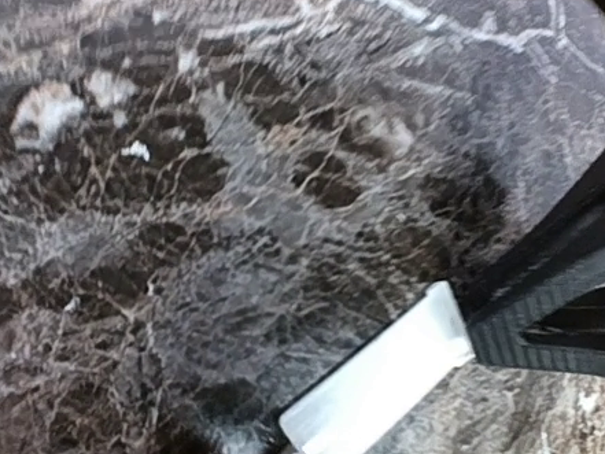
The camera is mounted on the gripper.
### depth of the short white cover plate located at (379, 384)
about 0.119 m

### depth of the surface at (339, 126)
about 0.123 m

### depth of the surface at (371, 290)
about 0.122 m

